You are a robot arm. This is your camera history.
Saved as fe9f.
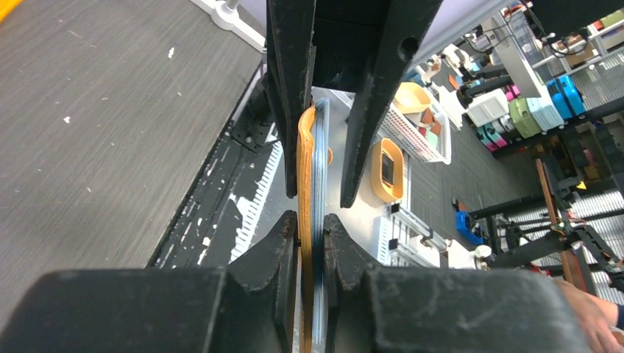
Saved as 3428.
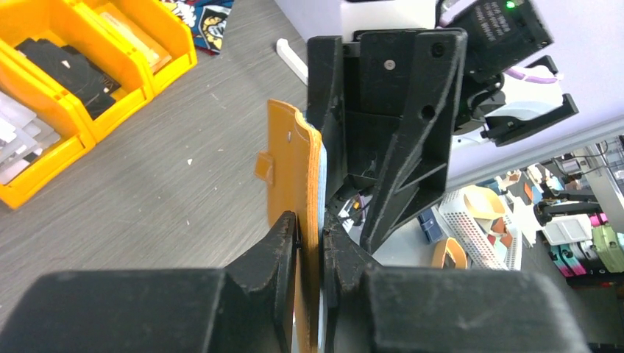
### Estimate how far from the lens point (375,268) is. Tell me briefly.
Its depth is about 3.3cm.

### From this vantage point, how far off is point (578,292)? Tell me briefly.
It's about 426.7cm away.

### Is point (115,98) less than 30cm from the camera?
no

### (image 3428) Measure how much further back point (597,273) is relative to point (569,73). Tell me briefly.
My estimate is 342.7cm.

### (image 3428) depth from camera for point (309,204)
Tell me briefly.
About 11.3cm from the camera.

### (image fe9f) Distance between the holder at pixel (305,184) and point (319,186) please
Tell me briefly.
Roughly 0.6cm.

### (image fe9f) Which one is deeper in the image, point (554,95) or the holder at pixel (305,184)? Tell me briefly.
That's point (554,95).

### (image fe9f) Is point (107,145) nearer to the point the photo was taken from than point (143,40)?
yes

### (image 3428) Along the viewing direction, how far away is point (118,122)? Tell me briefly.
The camera is 45.3cm from point (118,122).

